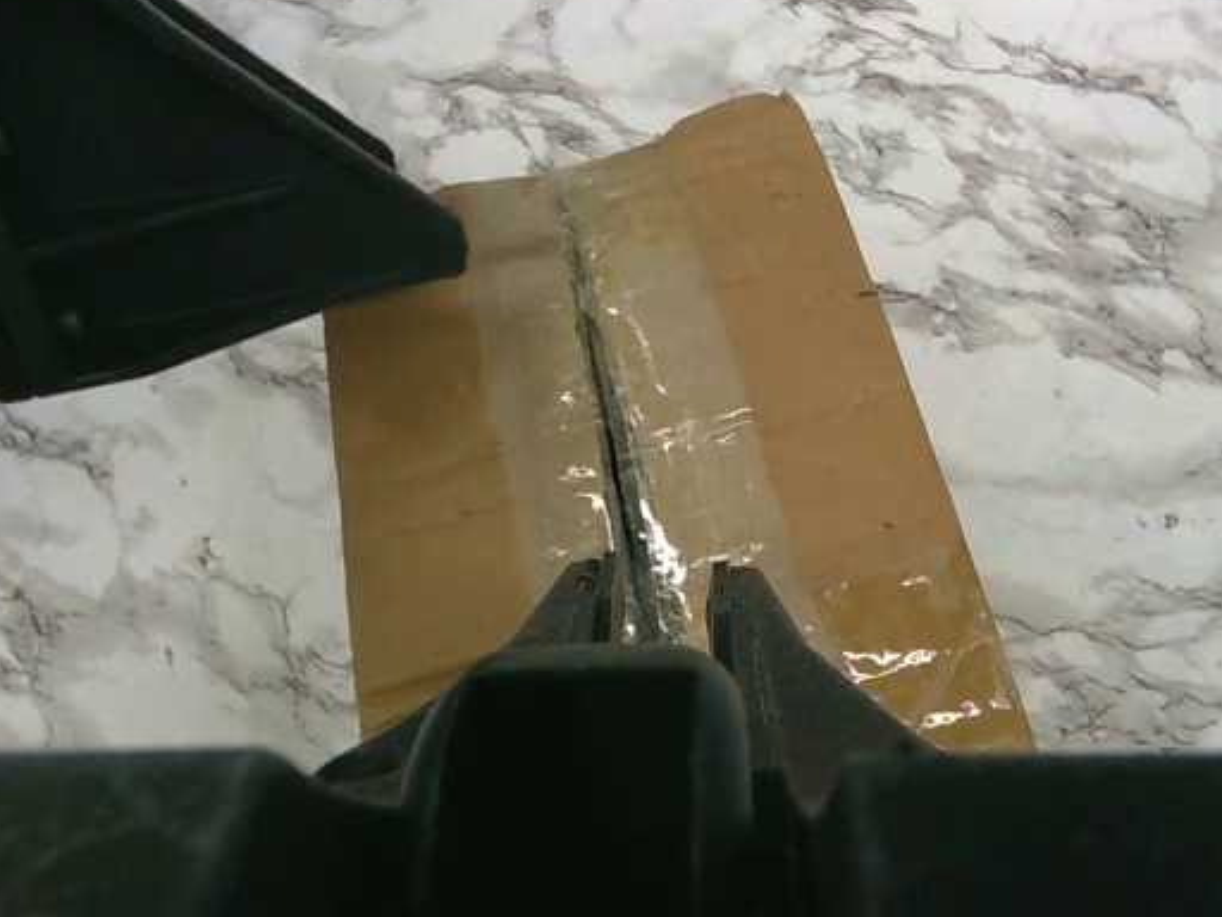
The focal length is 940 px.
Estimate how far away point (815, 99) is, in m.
0.49
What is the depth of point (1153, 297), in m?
0.45
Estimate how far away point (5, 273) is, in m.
0.14
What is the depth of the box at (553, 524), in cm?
22.8
